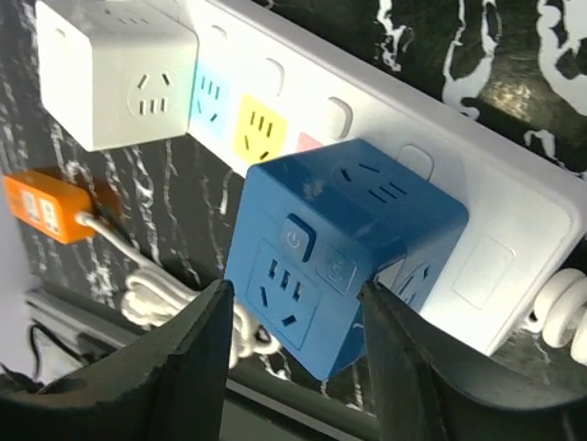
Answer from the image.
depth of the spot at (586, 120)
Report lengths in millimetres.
173 millimetres
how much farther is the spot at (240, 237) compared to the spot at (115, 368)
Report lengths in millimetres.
98 millimetres
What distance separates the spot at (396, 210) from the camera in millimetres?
165 millimetres
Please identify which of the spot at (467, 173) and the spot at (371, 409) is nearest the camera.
the spot at (467, 173)
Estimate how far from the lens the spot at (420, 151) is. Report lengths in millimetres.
189 millimetres
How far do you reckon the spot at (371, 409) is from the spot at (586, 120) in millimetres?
198 millimetres
